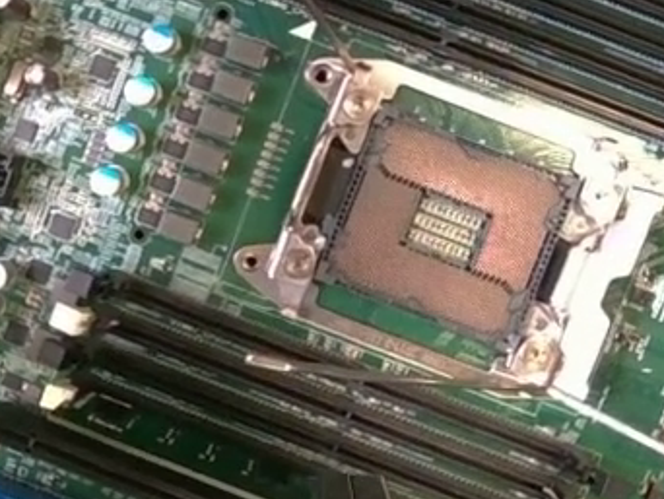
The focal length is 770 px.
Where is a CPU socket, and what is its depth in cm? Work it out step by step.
Pixel: (430, 222)
Opposite edges: (303, 173), (605, 292)
Apparent size = √((605 - 303)² + (292 - 173)²) = 325 px
Actual size ≈ 8.7 cm
Depth = focal length × actual size / apparent size = 770 × 8.7 / 325 = 20.6 cm
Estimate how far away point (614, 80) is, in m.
0.210
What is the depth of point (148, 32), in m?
0.208
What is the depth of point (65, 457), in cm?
20.9
